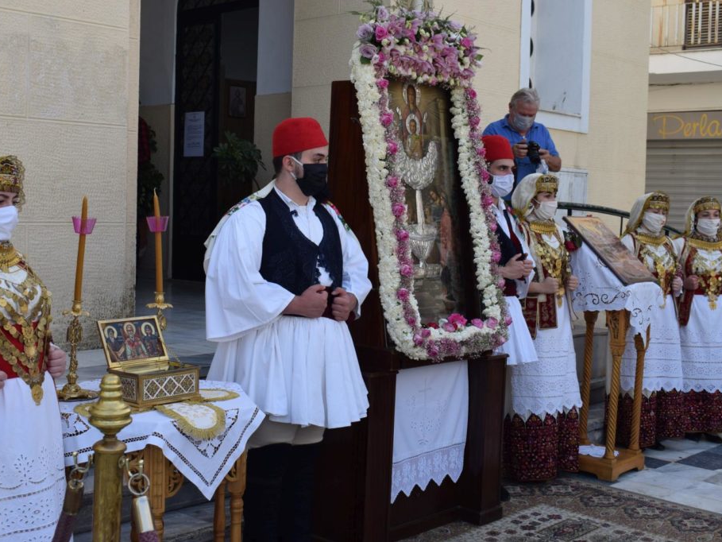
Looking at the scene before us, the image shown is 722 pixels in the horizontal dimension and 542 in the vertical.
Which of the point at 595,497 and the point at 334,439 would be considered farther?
the point at 595,497

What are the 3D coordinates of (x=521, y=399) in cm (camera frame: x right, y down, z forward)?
(100, 80, 595)

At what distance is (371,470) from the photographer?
450 cm

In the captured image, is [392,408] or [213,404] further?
[392,408]

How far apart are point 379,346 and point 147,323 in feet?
4.28

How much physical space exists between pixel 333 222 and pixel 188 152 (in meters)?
7.10

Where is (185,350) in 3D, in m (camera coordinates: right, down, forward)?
(-1.17, 0.53, 6.32)

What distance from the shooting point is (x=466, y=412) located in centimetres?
522

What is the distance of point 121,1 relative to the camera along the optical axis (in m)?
6.25

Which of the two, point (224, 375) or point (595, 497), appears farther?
point (595, 497)

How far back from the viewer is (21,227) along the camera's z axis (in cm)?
582

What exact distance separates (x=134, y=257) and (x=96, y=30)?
152 centimetres

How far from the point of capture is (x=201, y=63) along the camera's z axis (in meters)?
11.0

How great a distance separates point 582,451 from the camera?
653cm

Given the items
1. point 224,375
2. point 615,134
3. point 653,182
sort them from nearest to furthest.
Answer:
point 224,375 < point 615,134 < point 653,182

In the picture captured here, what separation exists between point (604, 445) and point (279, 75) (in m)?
4.65

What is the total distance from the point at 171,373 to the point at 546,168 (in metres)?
4.04

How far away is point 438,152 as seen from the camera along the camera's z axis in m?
4.96

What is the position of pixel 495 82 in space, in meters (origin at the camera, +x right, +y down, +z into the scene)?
(1.33, -1.87, 9.44)

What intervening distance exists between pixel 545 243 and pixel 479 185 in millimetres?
1168

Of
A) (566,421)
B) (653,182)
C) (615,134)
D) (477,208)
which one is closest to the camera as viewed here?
(477,208)

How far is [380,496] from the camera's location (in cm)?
456

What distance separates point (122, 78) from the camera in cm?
630
